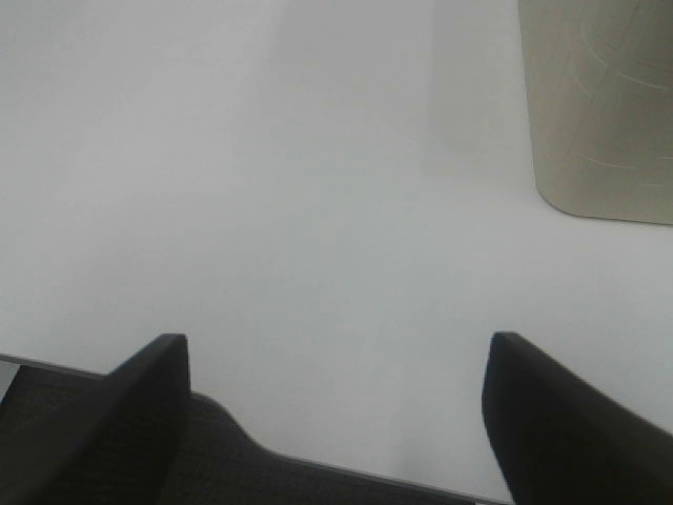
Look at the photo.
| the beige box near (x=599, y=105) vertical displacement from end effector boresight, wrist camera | up 32 mm |
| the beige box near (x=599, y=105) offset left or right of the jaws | right 157 mm |
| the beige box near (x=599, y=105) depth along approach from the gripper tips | 209 mm |
